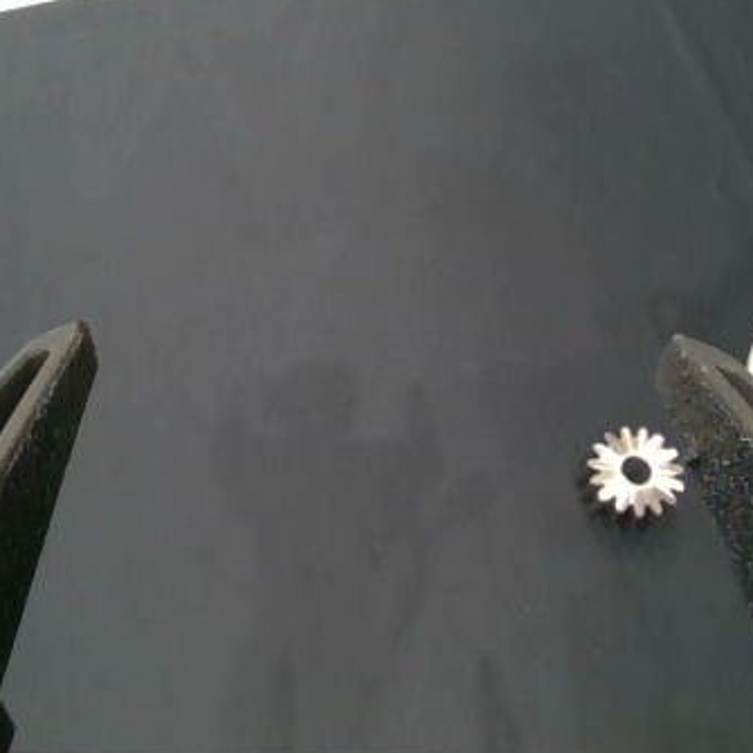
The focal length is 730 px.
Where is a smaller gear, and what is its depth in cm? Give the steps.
Position in the image: (634, 466)
Edge pixels: (592, 473), (679, 473)
Size in pixels = 679 - 592 = 87 px
True size ~ 4.7 cm
Depth = focal length * true size / size in pixels = 730 * 4.7 / 87 = 39.4 cm
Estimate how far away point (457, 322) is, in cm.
48.0
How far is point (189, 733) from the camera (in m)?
0.39
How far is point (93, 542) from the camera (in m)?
0.43
